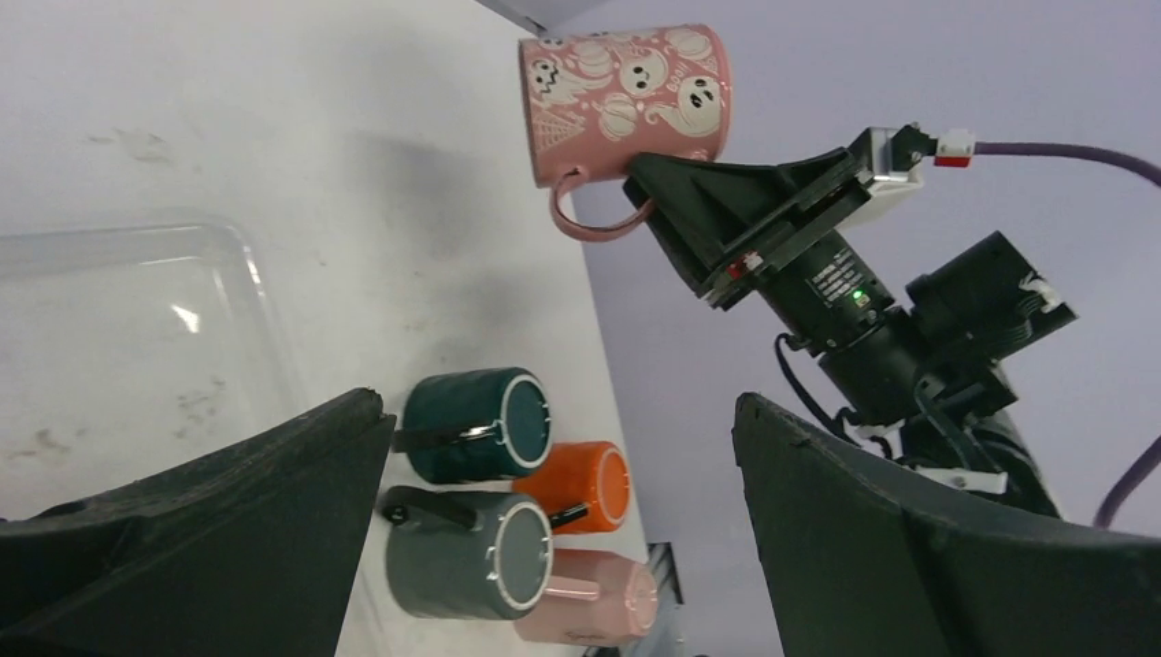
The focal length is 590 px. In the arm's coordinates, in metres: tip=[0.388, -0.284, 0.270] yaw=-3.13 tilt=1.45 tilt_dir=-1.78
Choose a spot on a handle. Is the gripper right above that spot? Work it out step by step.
Handle: at (404, 498)
Spot straight below the gripper: (59, 482)
Error right in the image ≈ 0.172 m
Error up in the image ≈ 0.018 m (measured in the arm's xy plane; from this camera angle, the point appears below the landing spot)
Image right, in the arm's axes = (cos(yaw), sin(yaw)) = (cos(-3.13), sin(-3.13)) = (-1.000, -0.012)
Image up, in the arm's axes = (-sin(yaw), cos(yaw)) = (0.012, -1.000)
Move = error right * image right + error up * image up = 0.172 * (-1.000, -0.012) + 0.018 * (0.012, -1.000) = (-0.172, -0.020) m
New position = tip + move = (0.388, -0.284) + (-0.172, -0.020) = (0.216, -0.304) m
Length of the move = sqrt((-0.172)^2 + (-0.020)^2) = 0.173 m
Lined up (within 0.02 m)? 0.173 >= 0.02, so no
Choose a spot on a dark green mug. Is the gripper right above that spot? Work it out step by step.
Dark green mug: at (473, 437)
Spot straight below the gripper: (59, 482)
Error right in the image ≈ 0.197 m
Error up in the image ≈ 0.061 m
Image right, in the arm's axes = (cos(yaw), sin(yaw)) = (cos(-3.13), sin(-3.13)) = (-1.000, -0.012)
Image up, in the arm's axes = (-sin(yaw), cos(yaw)) = (0.012, -1.000)
Move = error right * image right + error up * image up = 0.197 * (-1.000, -0.012) + 0.061 * (0.012, -1.000) = (-0.196, -0.063) m
New position = tip + move = (0.388, -0.284) + (-0.196, -0.063) = (0.192, -0.347) m
Length of the move = sqrt((-0.196)^2 + (-0.063)^2) = 0.206 m
Lined up (within 0.02 m)? 0.206 >= 0.02, so no
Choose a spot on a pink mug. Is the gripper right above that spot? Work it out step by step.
Pink mug: at (626, 89)
Spot straight below the gripper: (59, 482)
Error right in the image ≈ 0.101 m
Error up in the image ≈ 0.216 m
Image right, in the arm's axes = (cos(yaw), sin(yaw)) = (cos(-3.13), sin(-3.13)) = (-1.000, -0.012)
Image up, in the arm's axes = (-sin(yaw), cos(yaw)) = (0.012, -1.000)
Move = error right * image right + error up * image up = 0.101 * (-1.000, -0.012) + 0.216 * (0.012, -1.000) = (-0.098, -0.217) m
New position = tip + move = (0.388, -0.284) + (-0.098, -0.217) = (0.290, -0.501) m
Length of the move = sqrt((-0.098)^2 + (-0.217)^2) = 0.238 m
Lined up (within 0.02 m)? 0.238 >= 0.02, so no
